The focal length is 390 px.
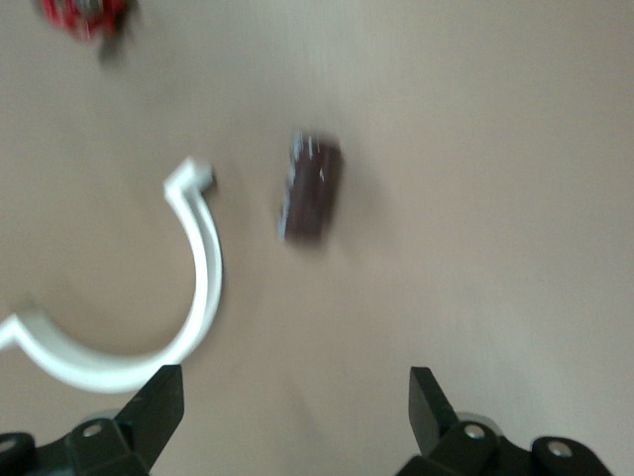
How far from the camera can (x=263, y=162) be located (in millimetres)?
251

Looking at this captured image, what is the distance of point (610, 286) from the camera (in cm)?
22.9

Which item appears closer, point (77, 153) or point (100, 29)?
point (100, 29)

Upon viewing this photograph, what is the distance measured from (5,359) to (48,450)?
0.263 meters

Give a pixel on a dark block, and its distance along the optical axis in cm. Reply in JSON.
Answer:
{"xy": [309, 188], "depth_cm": 22.2}

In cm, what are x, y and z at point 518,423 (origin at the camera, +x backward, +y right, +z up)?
(-24.7, 12.9, -11.8)

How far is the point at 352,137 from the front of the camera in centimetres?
24.1

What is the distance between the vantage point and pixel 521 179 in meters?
0.229

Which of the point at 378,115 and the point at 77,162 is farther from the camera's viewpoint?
the point at 77,162

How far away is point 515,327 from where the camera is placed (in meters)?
0.240

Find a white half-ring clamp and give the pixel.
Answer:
(206, 286)

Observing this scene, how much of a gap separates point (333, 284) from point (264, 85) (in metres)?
0.135

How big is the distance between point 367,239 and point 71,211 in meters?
0.212

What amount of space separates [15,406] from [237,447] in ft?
0.602

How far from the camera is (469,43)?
224mm

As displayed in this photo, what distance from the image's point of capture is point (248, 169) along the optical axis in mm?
253

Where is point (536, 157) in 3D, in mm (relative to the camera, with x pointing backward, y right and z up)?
(-226, 128, 51)

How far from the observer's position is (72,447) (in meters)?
0.097
